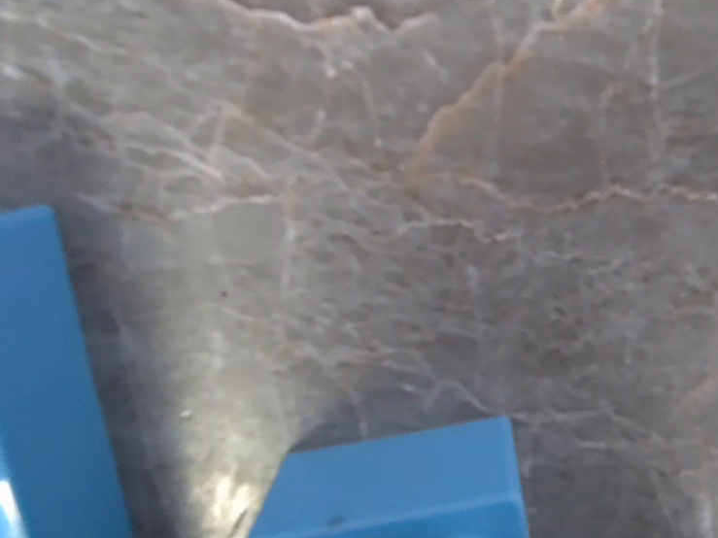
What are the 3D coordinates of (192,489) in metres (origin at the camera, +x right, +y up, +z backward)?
(-0.021, -0.028, -0.095)

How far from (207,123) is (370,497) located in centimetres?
4.5

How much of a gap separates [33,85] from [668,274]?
8.0 cm

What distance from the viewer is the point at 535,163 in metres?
0.079

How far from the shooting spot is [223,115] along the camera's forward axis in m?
0.083

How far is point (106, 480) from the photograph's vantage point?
92 mm

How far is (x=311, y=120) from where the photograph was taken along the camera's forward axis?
0.268 ft

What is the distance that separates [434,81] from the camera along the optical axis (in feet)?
0.257

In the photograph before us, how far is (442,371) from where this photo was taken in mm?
87

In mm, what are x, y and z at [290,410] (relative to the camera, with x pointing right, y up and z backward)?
(-8, -17, -91)

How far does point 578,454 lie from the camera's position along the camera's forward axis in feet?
0.284

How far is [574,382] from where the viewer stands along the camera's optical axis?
8.4 centimetres

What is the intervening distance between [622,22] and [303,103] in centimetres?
3.9

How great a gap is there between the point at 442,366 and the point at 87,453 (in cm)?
4.4

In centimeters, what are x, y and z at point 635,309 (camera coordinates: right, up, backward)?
(3.7, -0.5, -8.1)

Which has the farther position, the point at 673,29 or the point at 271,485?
the point at 271,485

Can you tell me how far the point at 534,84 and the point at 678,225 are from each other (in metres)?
0.025

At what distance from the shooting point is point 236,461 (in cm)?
9.4

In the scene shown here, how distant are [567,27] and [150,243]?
57 millimetres
